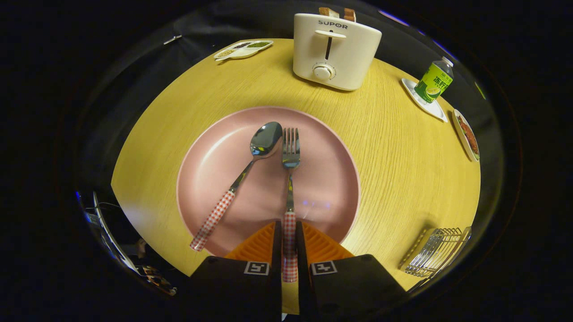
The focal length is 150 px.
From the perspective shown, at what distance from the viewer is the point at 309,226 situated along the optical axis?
127 mm

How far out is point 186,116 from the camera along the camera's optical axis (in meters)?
0.207

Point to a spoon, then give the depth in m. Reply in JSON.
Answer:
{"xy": [244, 176], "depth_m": 0.159}

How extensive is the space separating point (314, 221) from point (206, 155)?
0.510 ft

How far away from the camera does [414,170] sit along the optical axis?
16.4cm

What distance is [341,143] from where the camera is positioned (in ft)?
0.498

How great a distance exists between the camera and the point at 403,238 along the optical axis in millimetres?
132

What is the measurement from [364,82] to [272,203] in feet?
1.029

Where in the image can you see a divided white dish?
(243, 48)

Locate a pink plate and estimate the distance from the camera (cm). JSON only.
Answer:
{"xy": [331, 188], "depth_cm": 15.4}

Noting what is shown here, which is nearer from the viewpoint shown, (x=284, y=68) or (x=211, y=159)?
(x=211, y=159)

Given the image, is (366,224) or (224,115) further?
(224,115)

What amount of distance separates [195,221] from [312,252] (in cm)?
13.8

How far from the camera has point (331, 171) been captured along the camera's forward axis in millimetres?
160

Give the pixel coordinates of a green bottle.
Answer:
(433, 81)

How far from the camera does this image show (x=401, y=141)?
18.1 centimetres

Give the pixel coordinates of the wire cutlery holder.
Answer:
(438, 251)

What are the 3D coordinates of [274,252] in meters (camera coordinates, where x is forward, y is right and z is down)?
(0.085, -0.011, 0.067)

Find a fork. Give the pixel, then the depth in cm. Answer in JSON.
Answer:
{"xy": [290, 178], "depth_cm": 15.6}

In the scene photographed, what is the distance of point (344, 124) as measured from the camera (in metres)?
0.190

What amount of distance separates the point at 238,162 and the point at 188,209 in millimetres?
92

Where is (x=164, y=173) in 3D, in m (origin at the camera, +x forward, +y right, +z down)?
(0.170, -0.201, 0.012)

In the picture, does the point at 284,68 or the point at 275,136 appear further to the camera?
the point at 284,68
